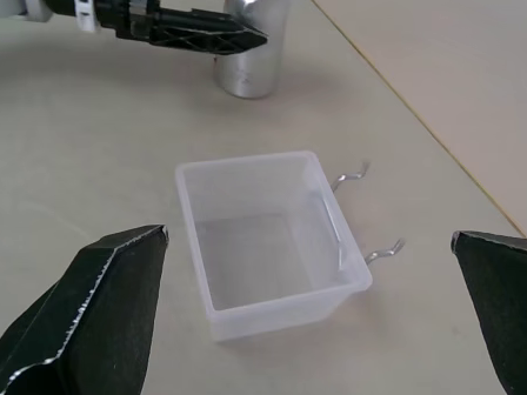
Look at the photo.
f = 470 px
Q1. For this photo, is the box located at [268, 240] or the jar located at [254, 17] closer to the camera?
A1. The box.

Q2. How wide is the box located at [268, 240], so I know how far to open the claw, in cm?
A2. That'd be about 8.0 cm.

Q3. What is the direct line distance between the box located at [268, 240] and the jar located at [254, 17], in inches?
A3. Straight line: 5.9 in.

